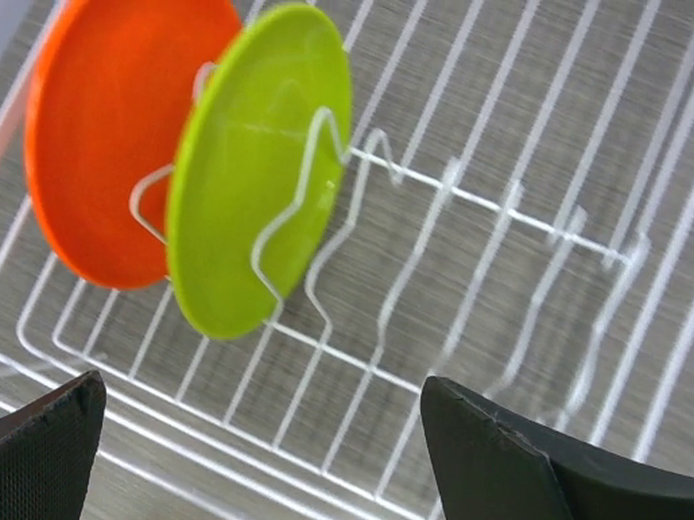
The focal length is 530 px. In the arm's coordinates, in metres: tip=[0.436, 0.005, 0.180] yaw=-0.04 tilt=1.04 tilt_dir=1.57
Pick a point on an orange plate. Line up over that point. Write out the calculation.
Orange plate: pixel (109, 101)
Where the gripper would land: (288, 402)
Error right in the image ≈ -0.068 m
Error up in the image ≈ 0.119 m
Image right, in the arm's axes = (cos(yaw), sin(yaw)) = (cos(-0.04), sin(-0.04)) = (0.999, -0.040)
Image up, in the arm's axes = (-sin(yaw), cos(yaw)) = (0.040, 0.999)
Move = error right × image right + error up × image up = -0.068 × (0.999, -0.040) + 0.119 × (0.040, 0.999) = (-0.063, 0.122) m
New position = tip + move = (0.436, 0.005) + (-0.063, 0.122) = (0.373, 0.127) m
Distance to move = √((-0.063)² + 0.122²) = 0.137 m
Lined up to begin with (within 0.02 m)? 0.137 ≥ 0.02, so no
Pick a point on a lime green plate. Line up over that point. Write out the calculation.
Lime green plate: pixel (283, 70)
Where the gripper would land: (288, 402)
Error right in the image ≈ 0.003 m
Error up in the image ≈ 0.132 m
Image right, in the arm's axes = (cos(yaw), sin(yaw)) = (cos(-0.04), sin(-0.04)) = (0.999, -0.040)
Image up, in the arm's axes = (-sin(yaw), cos(yaw)) = (0.040, 0.999)
Move = error right × image right + error up × image up = 0.003 × (0.999, -0.040) + 0.132 × (0.040, 0.999) = (0.008, 0.132) m
New position = tip + move = (0.436, 0.005) + (0.008, 0.132) = (0.444, 0.137) m
Distance to move = √(0.008² + 0.132²) = 0.132 m
Lined up to begin with (within 0.02 m)? 0.132 ≥ 0.02, so no
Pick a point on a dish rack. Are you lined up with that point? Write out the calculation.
Dish rack: pixel (465, 266)
Where the gripper would land: (288, 402)
Error right in the image ≈ 0.104 m
Error up in the image ≈ 0.079 m
Image right, in the arm's axes = (cos(yaw), sin(yaw)) = (cos(-0.04), sin(-0.04)) = (0.999, -0.040)
Image up, in the arm's axes = (-sin(yaw), cos(yaw)) = (0.040, 0.999)
Move = error right × image right + error up × image up = 0.104 × (0.999, -0.040) + 0.079 × (0.040, 0.999) = (0.107, 0.075) m
New position = tip + move = (0.436, 0.005) + (0.107, 0.075) = (0.543, 0.080) m
Distance to move = √(0.107² + 0.075²) = 0.131 m
Lined up (within 0.02 m)? 0.131 ≥ 0.02, so no
